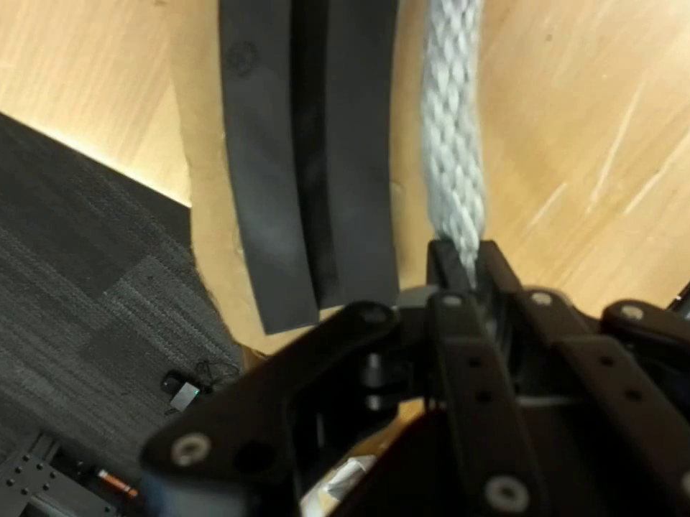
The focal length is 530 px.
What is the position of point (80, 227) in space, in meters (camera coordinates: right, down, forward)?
(-0.601, -0.071, 1.250)

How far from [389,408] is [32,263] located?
4.481 feet

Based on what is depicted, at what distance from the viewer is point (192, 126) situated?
0.224 m

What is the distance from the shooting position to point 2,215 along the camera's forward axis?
1.228m

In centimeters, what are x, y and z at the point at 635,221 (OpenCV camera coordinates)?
(18.1, -2.3, 31.8)

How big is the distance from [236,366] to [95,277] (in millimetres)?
412

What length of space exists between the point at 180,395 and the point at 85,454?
35.0cm

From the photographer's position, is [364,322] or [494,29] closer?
[364,322]

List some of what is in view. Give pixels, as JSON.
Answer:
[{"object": "rope", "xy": [453, 122]}]

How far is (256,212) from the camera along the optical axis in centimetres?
21.9

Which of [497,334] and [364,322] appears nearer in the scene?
[364,322]

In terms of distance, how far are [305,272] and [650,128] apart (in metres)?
0.221

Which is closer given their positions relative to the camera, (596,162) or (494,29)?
(494,29)

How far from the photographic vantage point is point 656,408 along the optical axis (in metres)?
0.080

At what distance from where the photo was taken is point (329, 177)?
0.705 feet

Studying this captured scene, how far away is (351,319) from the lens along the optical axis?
0.116 m

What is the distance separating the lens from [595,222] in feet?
1.040

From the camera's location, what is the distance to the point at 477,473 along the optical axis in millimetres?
68
